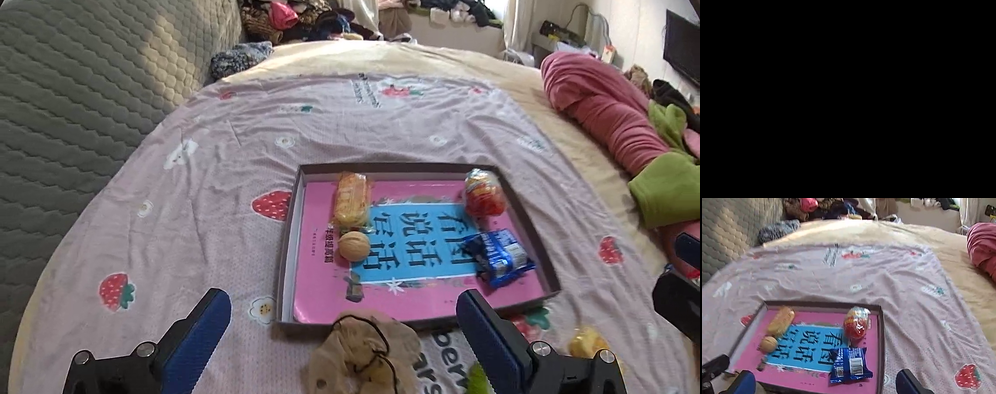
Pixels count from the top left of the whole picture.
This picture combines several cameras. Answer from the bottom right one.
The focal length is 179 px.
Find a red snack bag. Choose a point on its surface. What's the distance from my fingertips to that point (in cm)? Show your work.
Where the fingertips would meet: at (828, 370), depth ≈ 12.9 cm
Red snack bag: at (857, 323), depth ≈ 34.0 cm
Ahead = object depth − fingertip depth = 34.0 − 12.9 = 21.1 cm
Right of the fingertips ≈ 5.7 cm
Down from the fingertips ≈ -3.2 cm
Straight-line distance = √(ahead² + right² + down²) = √(21.1² + 5.7² + (-3.2)²) = 22.1 cm
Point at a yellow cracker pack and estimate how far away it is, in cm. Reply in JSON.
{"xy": [781, 320], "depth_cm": 39.6}
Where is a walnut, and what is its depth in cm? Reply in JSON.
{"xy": [768, 343], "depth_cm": 35.5}
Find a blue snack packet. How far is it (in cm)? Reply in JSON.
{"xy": [850, 365], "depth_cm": 29.0}
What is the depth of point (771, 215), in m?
1.25
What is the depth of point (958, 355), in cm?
29.3
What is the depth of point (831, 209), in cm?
156.3
